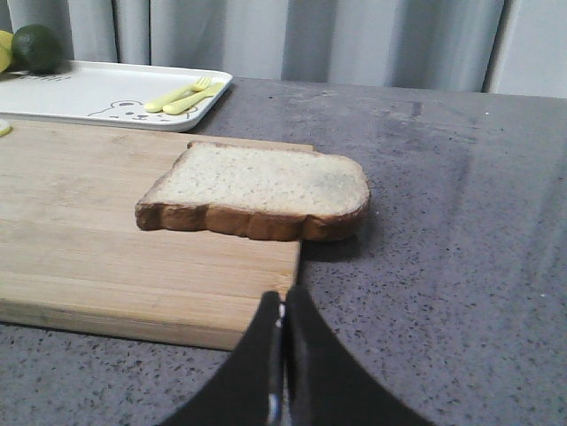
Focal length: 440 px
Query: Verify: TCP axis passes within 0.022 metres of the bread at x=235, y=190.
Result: No
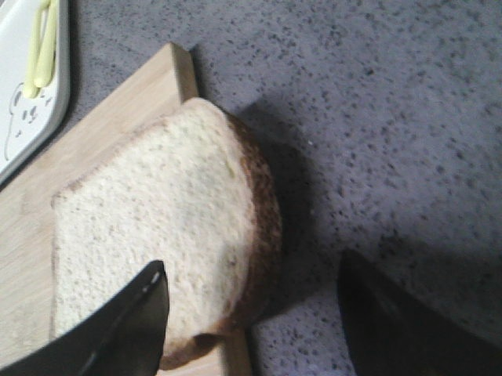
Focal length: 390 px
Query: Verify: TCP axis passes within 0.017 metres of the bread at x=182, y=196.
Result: No
